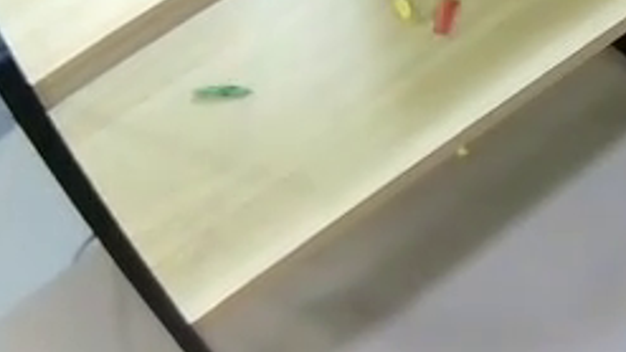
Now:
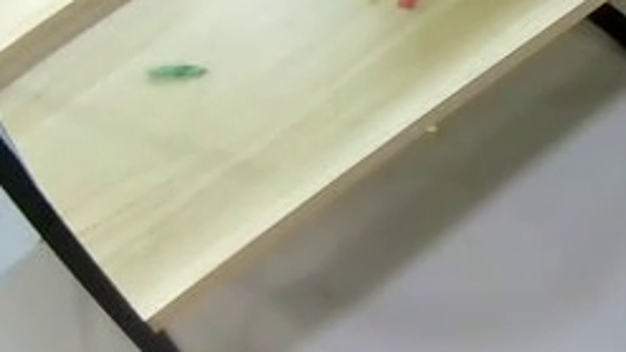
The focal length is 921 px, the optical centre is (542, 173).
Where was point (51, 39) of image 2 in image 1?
[115, 51]
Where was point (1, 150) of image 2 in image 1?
[64, 155]
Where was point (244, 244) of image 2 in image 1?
[285, 254]
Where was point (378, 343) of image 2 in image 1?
out of view
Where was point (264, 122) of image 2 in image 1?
[305, 140]
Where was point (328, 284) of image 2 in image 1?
[362, 299]
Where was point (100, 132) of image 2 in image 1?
[147, 148]
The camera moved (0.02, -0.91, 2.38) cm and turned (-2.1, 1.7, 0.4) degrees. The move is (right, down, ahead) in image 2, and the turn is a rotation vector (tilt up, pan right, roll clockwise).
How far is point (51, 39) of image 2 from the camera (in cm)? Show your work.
Same point in image 1: (115, 51)
Lens distortion: too large to triangulate
Depth ≈ 26.5 cm
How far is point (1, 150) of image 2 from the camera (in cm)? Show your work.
Same point in image 1: (64, 155)
Lens distortion: too large to triangulate
Depth ≈ 27.2 cm
